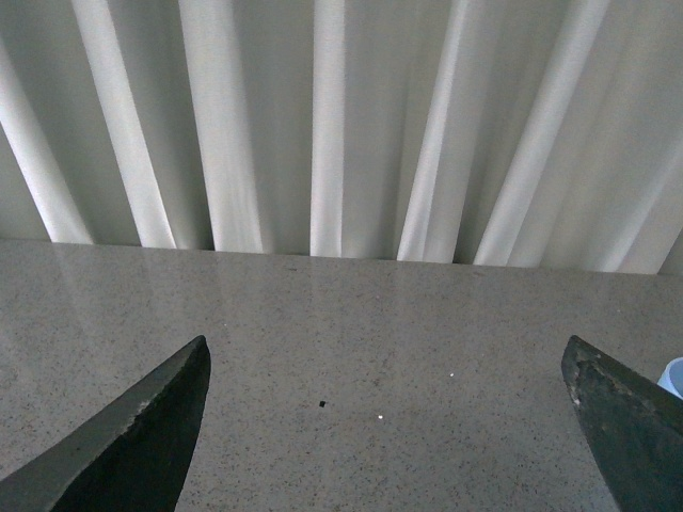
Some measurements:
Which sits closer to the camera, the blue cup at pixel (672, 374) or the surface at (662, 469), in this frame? That would be the surface at (662, 469).
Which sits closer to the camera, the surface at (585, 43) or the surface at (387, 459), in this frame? That would be the surface at (387, 459).
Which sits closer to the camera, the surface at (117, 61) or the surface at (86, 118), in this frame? That would be the surface at (117, 61).
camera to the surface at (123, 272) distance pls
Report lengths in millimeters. It's 624 mm away.
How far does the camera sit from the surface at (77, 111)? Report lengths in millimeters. It's about 589 mm away.
